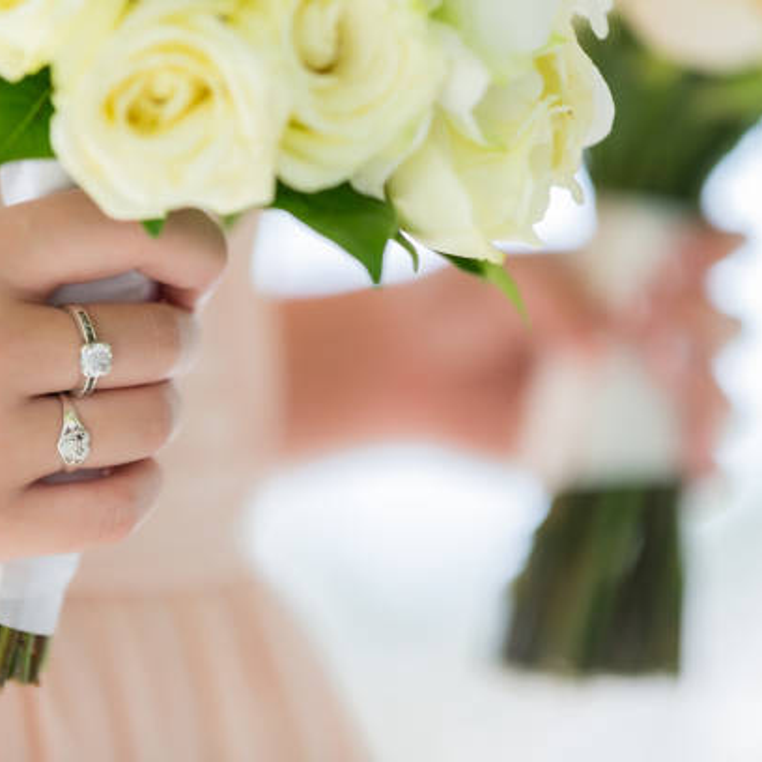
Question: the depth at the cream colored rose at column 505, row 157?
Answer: 42.3 cm

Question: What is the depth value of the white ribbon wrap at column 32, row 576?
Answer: 46.5 cm

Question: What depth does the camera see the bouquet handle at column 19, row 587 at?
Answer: 46.3 cm

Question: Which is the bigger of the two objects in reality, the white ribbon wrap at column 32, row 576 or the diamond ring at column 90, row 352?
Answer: the white ribbon wrap

